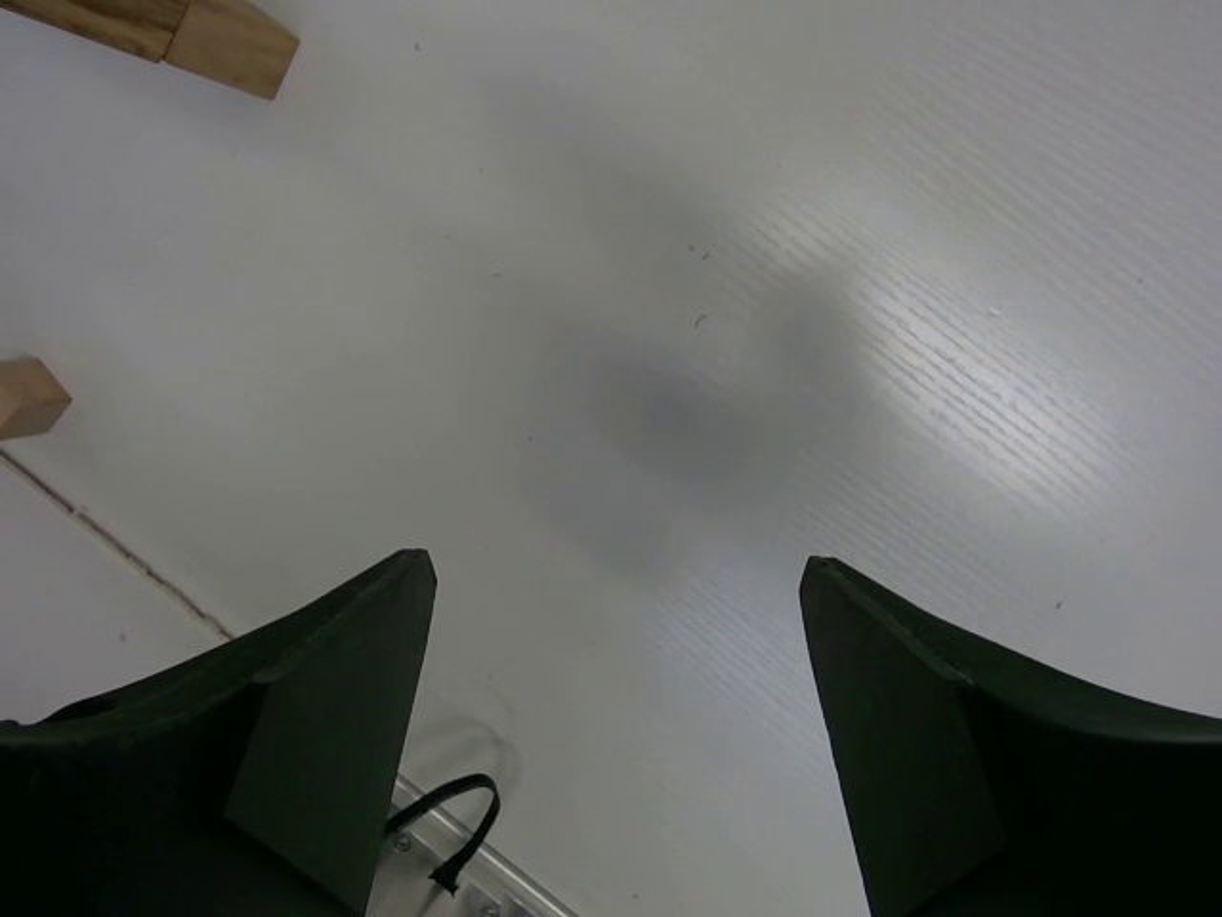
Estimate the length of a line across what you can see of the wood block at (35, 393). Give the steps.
Physical size ≈ 3.8 cm
Endpoints: (35, 360), (35, 432)
Apparent size = 432 − 360 = 72 px
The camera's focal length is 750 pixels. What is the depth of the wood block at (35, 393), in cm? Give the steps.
Distance from the camera = focal length × physical size / apparent size = 750 × 3.8 / 72 = 39.6 cm
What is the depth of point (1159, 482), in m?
0.286
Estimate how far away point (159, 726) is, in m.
0.065
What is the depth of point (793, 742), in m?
0.344
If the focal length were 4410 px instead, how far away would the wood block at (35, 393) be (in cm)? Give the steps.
Distance from the camera = focal length × physical size / apparent size = 4410 × 3.8 / 72 = 232.8 cm
